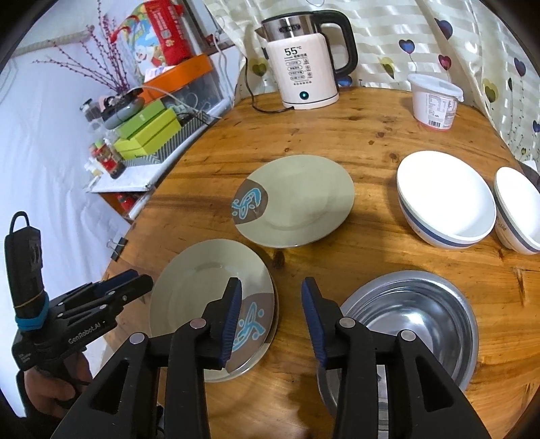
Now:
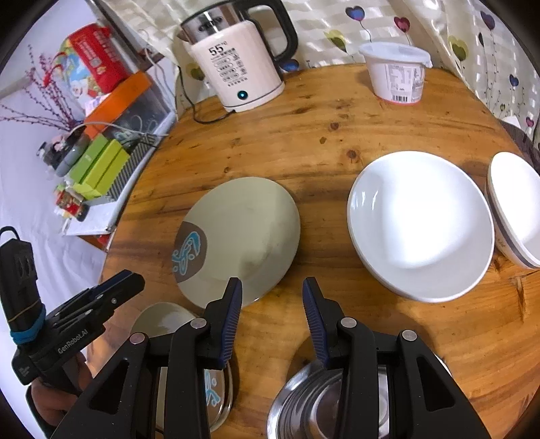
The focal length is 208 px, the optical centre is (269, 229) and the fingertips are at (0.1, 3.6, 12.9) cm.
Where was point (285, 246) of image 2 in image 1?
[340, 207]
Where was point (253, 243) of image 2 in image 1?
[312, 202]
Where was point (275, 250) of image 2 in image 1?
[332, 209]
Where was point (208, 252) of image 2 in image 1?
[268, 205]
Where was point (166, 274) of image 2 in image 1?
[217, 222]
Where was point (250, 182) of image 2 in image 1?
[313, 159]
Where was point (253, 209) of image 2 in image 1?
[314, 178]
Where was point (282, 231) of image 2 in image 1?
[339, 197]
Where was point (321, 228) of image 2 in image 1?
[367, 201]
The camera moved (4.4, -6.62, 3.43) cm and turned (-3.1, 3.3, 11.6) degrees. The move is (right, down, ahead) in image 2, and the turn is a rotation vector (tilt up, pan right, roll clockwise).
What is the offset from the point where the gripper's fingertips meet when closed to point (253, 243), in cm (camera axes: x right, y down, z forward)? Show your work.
Same point in image 1: (312, 202)
Lens distortion: small
With the camera's turn undone = (312, 202) rotated by (3.1, -3.3, -11.6) degrees = (293, 184)
Parallax in y = 184 - 243 = -59 px
Pixels from centre = 184 - 229 = -45 px
Depth = (focal length · move down - pixels from centre · move ahead) / parallax = (208 · (-6.62) - (-45) · 3.43) / (-59) = (-1376.96 - (-154.35)) / (-59) = -1222.61 / (-59) = 20.7 cm
Right of the camera = (x - centre x) · depth / focal length = (253 - 269) · 20.7 / 208 = -1.6 cm
Down from the camera = (y - centre y) · depth / focal length = (243 - 229) · 20.7 / 208 = 1.4 cm
From the fingertips = (right, down, depth) - fingertips = (-1.6, 1.4, 20.7) - (0.1, 3.6, 12.9) = (-1.7, -2.2, 7.8) cm
Between the fingers? no
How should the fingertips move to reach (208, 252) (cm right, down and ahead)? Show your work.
Same point in image 1: (268, 205)
Lens distortion: small
With the camera's turn undone = (268, 205) rotated by (3.1, -3.3, -11.6) degrees = (250, 195)
Parallax in y = 195 - 252 = -57 px
Pixels from centre = 195 - 229 = -34 px
Depth = (focal length · move down - pixels from centre · move ahead) / parallax = (208 · (-6.62) - (-34) · 3.43) / (-57) = (-1376.96 - (-116.62)) / (-57) = -1260.34 / (-57) = 22.1 cm
Right of the camera ≈ -6.7 cm
Down from the camera ≈ 2.6 cm
From the fingertips = (right, down, depth) - fingertips = (-6.7, 2.6, 22.1) - (0.1, 3.6, 12.9) = (-6.8, -1.0, 9.2) cm
Between the fingers? no
